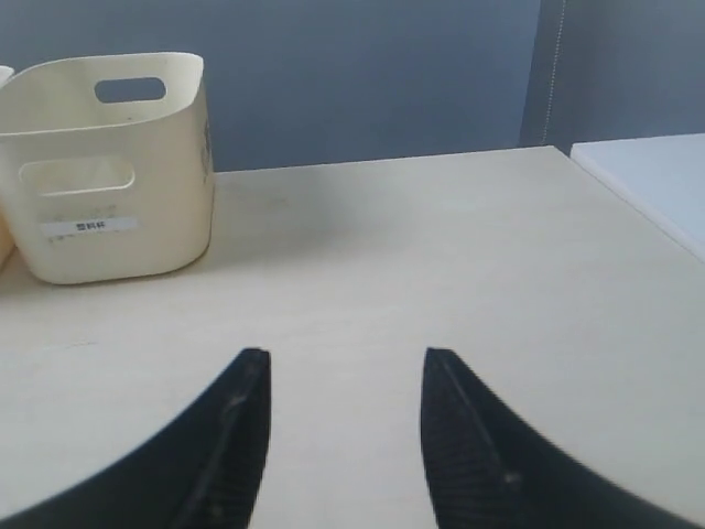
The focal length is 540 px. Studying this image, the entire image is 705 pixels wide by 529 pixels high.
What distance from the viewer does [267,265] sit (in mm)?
492

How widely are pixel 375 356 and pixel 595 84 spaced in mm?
724

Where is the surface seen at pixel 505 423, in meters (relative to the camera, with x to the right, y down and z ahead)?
(0.024, 0.029, 0.086)

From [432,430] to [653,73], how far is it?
870mm

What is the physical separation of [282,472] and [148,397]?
0.365ft

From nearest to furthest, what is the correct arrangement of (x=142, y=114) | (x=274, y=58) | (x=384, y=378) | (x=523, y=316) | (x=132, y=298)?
(x=384, y=378) < (x=523, y=316) < (x=132, y=298) < (x=142, y=114) < (x=274, y=58)

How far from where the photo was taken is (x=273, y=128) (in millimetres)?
962

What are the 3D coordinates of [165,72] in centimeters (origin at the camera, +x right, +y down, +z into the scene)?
(-20.5, -18.7, 60.6)

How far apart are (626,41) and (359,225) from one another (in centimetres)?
57.6

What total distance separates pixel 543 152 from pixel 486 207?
17.5cm

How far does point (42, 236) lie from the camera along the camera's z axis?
438 millimetres

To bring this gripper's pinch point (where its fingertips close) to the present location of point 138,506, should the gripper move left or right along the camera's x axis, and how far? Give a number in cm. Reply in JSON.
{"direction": "left", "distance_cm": 2.3}

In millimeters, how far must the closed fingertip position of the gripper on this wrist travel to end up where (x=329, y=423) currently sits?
234

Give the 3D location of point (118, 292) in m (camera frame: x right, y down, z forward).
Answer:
(-0.196, 0.044, 0.462)

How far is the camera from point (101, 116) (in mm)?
614

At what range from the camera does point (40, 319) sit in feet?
1.425

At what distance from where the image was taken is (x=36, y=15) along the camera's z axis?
83.8 cm

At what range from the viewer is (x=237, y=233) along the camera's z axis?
0.543 metres

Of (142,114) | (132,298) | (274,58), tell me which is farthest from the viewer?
(274,58)

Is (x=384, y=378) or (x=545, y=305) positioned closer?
(x=384, y=378)

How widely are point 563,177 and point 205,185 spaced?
15.74 inches

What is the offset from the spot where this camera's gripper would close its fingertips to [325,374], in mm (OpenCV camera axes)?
(-17, 60, 254)

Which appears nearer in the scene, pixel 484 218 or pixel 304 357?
pixel 304 357

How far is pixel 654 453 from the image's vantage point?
314 millimetres

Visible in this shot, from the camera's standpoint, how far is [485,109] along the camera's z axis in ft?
3.210

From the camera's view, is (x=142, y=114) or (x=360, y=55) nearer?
(x=142, y=114)

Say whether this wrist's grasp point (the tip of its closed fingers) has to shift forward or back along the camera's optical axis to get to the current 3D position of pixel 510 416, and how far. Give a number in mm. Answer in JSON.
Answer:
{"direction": "back", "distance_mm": 31}
